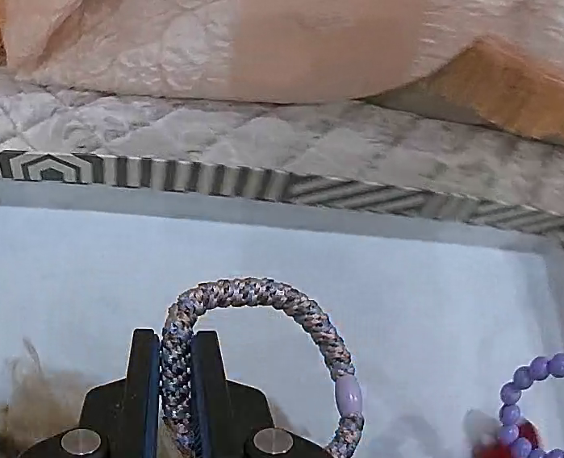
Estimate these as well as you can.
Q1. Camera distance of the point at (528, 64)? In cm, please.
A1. From where the picture was taken, the point at (528, 64) is about 26.9 centimeters away.

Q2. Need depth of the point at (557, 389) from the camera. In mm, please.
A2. The camera sees the point at (557, 389) at a depth of 235 millimeters.

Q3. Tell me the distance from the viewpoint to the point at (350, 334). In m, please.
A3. From where the picture was taken, the point at (350, 334) is about 0.218 meters away.

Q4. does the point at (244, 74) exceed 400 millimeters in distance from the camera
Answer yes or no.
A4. No

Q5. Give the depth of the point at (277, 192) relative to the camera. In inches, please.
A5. From the viewpoint of this photo, the point at (277, 192) is 8.6 inches away.

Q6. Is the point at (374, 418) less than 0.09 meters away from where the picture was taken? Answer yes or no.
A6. No

